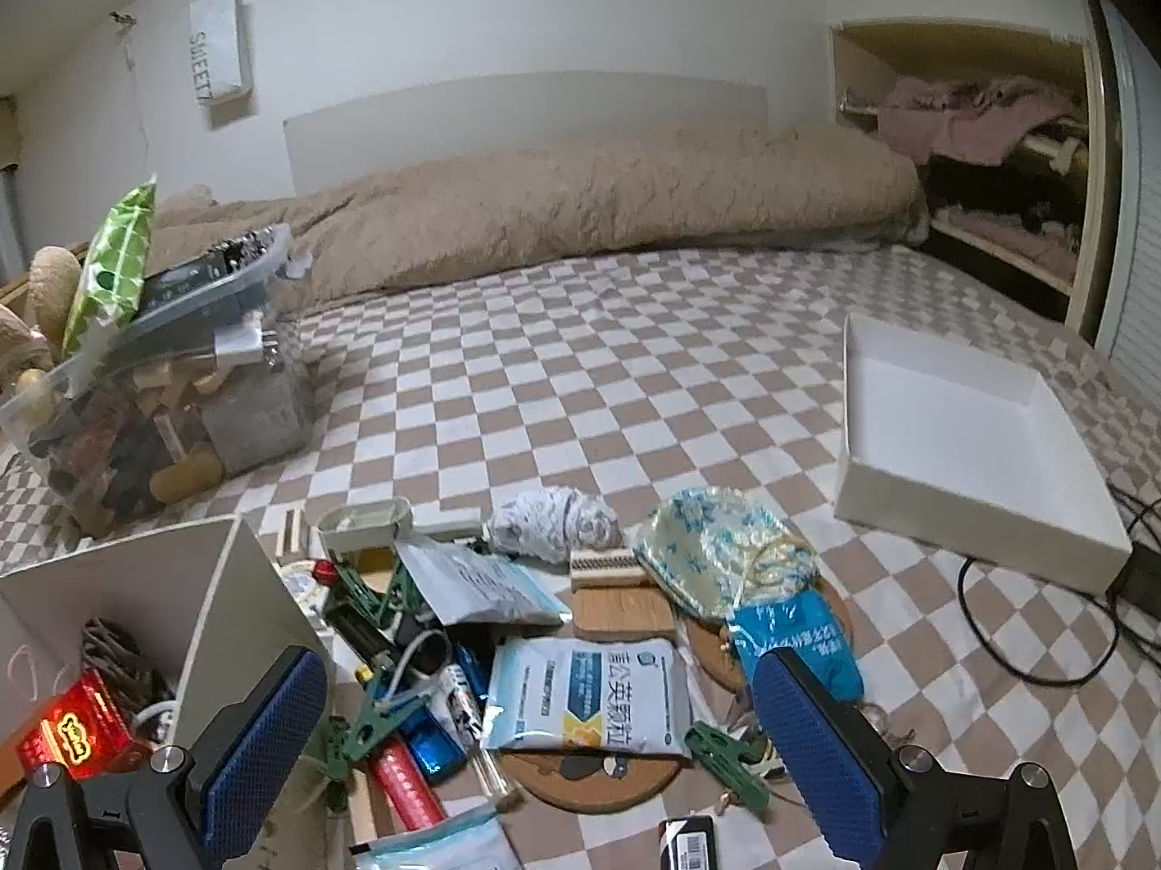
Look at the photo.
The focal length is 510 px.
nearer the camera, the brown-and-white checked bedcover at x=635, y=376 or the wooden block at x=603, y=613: The wooden block
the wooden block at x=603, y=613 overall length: 2.1 inches
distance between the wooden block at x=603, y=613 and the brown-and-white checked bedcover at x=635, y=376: 11.6 inches
